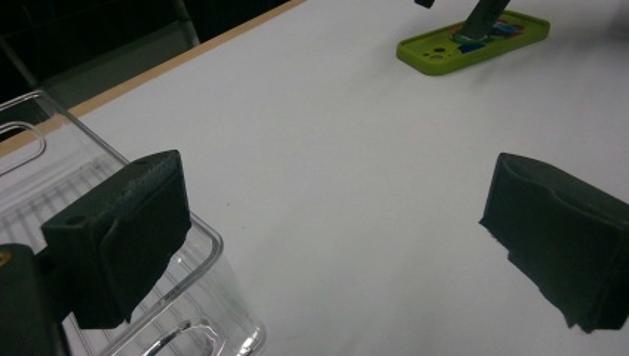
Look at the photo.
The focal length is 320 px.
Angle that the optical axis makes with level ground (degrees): 42 deg
